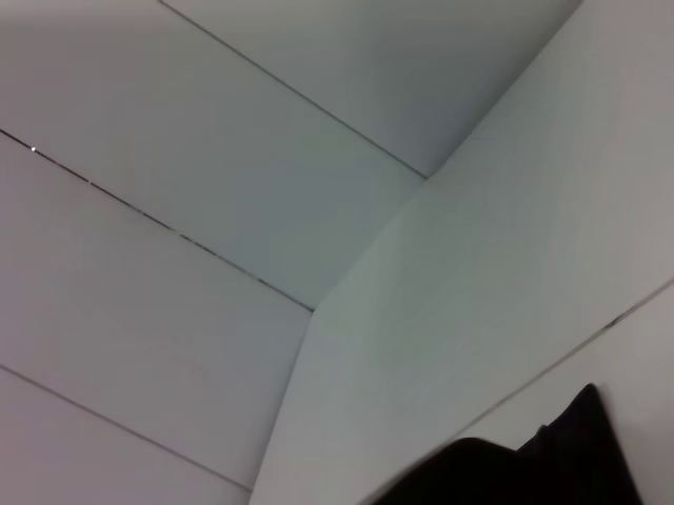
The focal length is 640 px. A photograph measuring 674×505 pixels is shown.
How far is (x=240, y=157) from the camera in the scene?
1.06m

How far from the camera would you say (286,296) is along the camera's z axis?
124.6cm

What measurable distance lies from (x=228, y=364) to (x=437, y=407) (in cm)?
60.0

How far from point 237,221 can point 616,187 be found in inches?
29.49

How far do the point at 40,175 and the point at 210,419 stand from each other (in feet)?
1.64

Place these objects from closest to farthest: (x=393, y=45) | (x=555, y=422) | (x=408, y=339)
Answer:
(x=555, y=422) → (x=408, y=339) → (x=393, y=45)

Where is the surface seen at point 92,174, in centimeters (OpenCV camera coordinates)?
(-43.2, -13.8, 110.5)

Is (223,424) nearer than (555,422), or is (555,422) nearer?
(555,422)

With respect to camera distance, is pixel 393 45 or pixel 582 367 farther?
pixel 393 45

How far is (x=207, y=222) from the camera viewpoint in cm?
115.0

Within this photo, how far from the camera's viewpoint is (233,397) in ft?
3.54

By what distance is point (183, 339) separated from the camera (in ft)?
3.57

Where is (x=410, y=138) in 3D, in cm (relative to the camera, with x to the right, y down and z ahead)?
(10.5, -18.4, 100.9)

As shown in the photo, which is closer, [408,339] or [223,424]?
[408,339]

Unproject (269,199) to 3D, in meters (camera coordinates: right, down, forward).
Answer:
(-0.130, -0.096, 1.110)

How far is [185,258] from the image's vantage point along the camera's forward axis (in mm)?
1164

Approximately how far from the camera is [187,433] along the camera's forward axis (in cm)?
100.5

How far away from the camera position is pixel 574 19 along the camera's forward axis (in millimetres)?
843

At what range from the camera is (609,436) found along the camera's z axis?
1.198 feet

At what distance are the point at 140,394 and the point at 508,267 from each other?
64.8 centimetres

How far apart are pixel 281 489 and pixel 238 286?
440mm

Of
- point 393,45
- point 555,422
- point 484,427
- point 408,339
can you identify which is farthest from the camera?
point 393,45

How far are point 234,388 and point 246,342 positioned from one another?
0.308 feet
